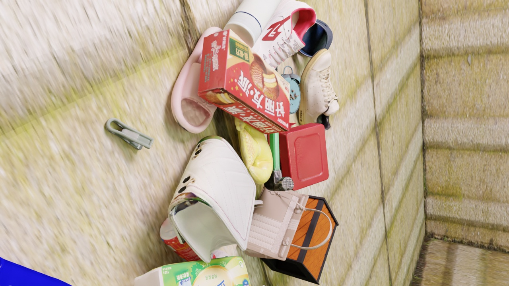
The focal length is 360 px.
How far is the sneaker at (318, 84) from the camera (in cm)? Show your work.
Edge pixels: (324, 48), (318, 122)
Actual span across the view ≈ 20.2 cm
Span in the image = √((324 - 318)² + (122 - 48)²) = 74 px
Distance from the camera = focal length · actual span / span in the image = 360 · 20.2 / 74 = 98.3 cm
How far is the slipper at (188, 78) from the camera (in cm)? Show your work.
Edge pixels: (206, 29), (199, 133)
Actual span across the view ≈ 19.7 cm
Span in the image = √((206 - 199)² + (133 - 29)²) = 104 px
Distance from the camera = focal length · actual span / span in the image = 360 · 19.7 / 104 = 68.2 cm
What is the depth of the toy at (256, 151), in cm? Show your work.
Edge pixels: (244, 122), (260, 185)
Actual span across the view ≈ 14.0 cm
Span in the image = √((260 - 244)² + (185 - 122)²) = 65 px
Distance from the camera = focal length · actual span / span in the image = 360 · 14.0 / 65 = 77.5 cm
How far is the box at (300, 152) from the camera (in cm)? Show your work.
Edge pixels: (296, 126), (296, 190)
Actual span across the view ≈ 16.5 cm
Span in the image = 190 - 126 = 64 px
Distance from the camera = focal length · actual span / span in the image = 360 · 16.5 / 64 = 92.8 cm
